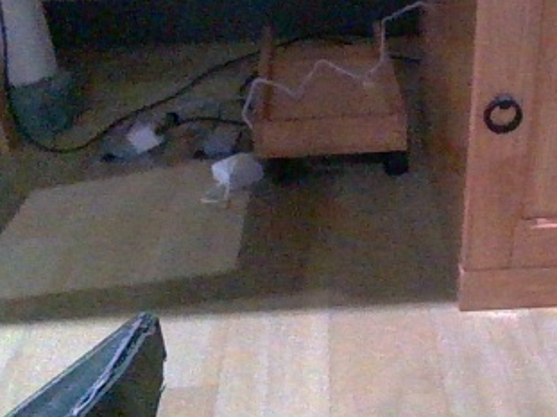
I need to know: is the spot at pixel column 95, row 280 over 2000 mm from the camera? Return a boolean. false
I need to know: is the spot at pixel column 344, row 287 over 2000 mm from the camera? Return a boolean. false
I need to know: is the spot at pixel column 192, row 296 over 2400 mm from the camera? Return a boolean. false
I need to know: is the spot at pixel column 480, row 340 over 400 mm from the camera? Return a boolean. true
I need to know: is the spot at pixel column 525, row 314 over 500 mm from the camera? Return a boolean. true
I need to know: is the spot at pixel column 88, row 401 over 62 mm from the camera? Return a boolean. true
Give me the range from the camera to the spot at pixel column 541, row 387. 782 mm
Quick check: how far is the spot at pixel column 192, row 296 from the spot at pixel column 541, row 387? 467 mm
